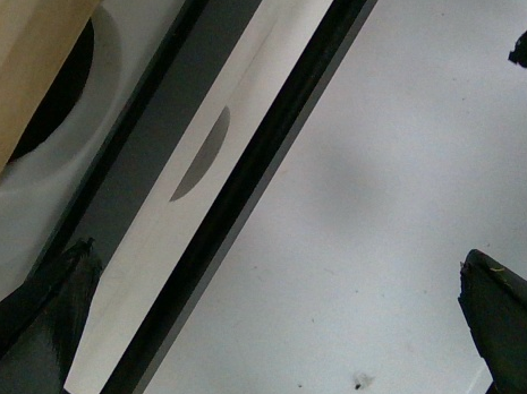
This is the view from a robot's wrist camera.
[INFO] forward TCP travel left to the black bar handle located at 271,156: 8 millimeters
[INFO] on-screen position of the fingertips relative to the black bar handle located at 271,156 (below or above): below
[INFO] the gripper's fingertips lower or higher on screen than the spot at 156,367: higher
